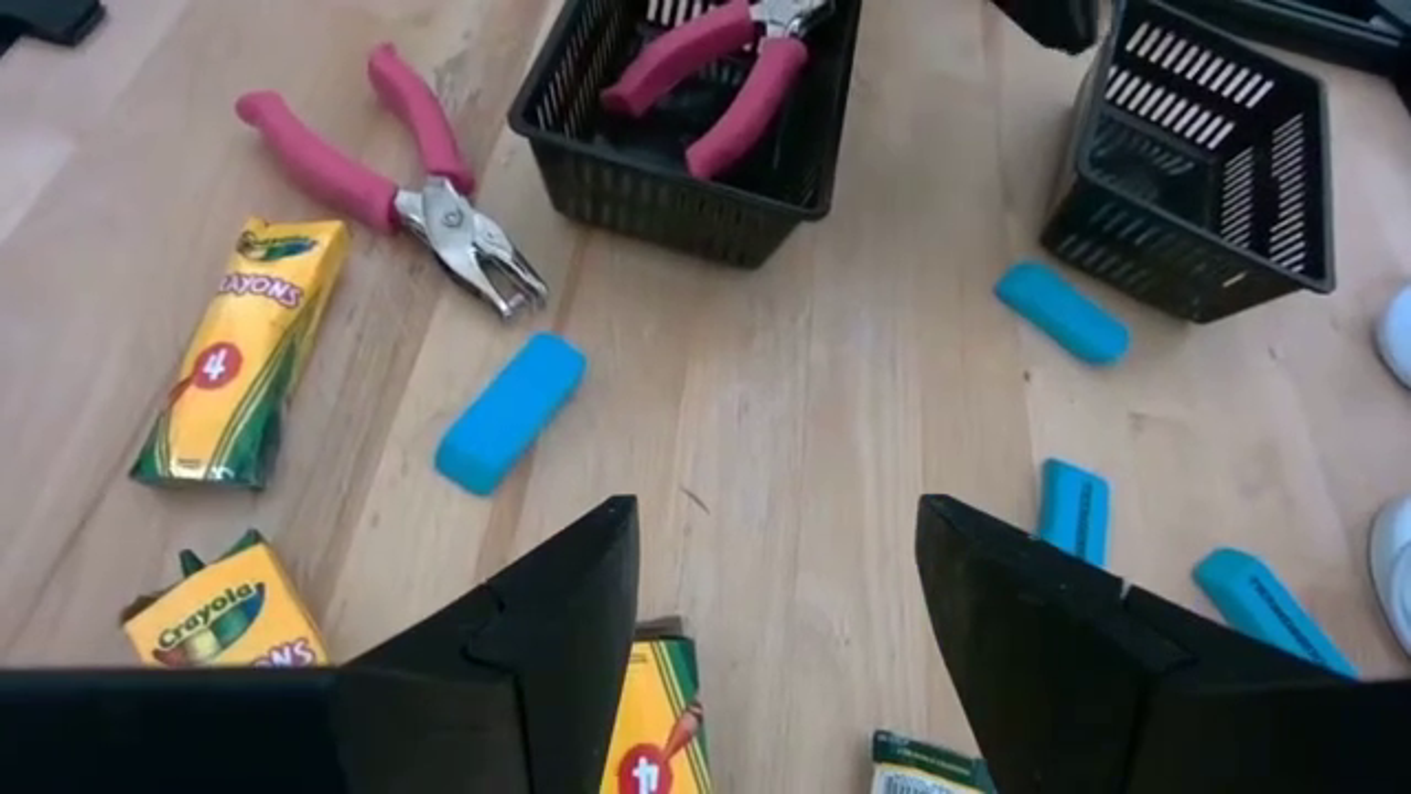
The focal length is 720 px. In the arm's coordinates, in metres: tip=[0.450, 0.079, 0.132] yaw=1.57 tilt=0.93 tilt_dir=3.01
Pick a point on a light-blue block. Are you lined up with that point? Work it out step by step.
Light-blue block: at (508, 413)
Going straight down, the gripper lands at: (679, 667)
Offset right in the picture ≈ -0.059 m
Offset up in the picture ≈ 0.077 m
Picture right, in the arm's axes = (cos(yaw), sin(yaw)) = (cos(1.57), sin(1.57)) = (0.001, 1.000)
Picture up, in the arm's axes = (-sin(yaw), cos(yaw)) = (-1.000, 0.001)
Move = offset right · picture right + offset up · picture up = -0.059 · (0.001, 1.000) + 0.077 · (-1.000, 0.001) = (-0.077, -0.059) m
Goal = tip + move = (0.450, 0.079) + (-0.077, -0.059) = (0.373, 0.020) m
Distance to move = √((-0.077)² + (-0.059)²) = 0.097 m
Lined up (within 0.02 m)? 0.097 ≥ 0.02, so no
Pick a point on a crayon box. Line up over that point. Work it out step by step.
Crayon box: at (642, 759)
Going straight down, the gripper lands at: (679, 667)
Offset right in the picture ≈ -0.010 m
Offset up in the picture ≈ -0.024 m
Picture right, in the arm's axes = (cos(yaw), sin(yaw)) = (cos(1.57), sin(1.57)) = (0.001, 1.000)
Picture up, in the arm's axes = (-sin(yaw), cos(yaw)) = (-1.000, 0.001)
Move = offset right · picture right + offset up · picture up = -0.010 · (0.001, 1.000) + (-0.024) · (-1.000, 0.001) = (0.024, -0.010) m
Goal = tip + move = (0.450, 0.079) + (0.024, -0.010) = (0.474, 0.069) m
Distance to move = √(0.024² + (-0.010)²) = 0.026 m
Lined up before moving (within 0.02 m)? 0.026 ≥ 0.02, so no
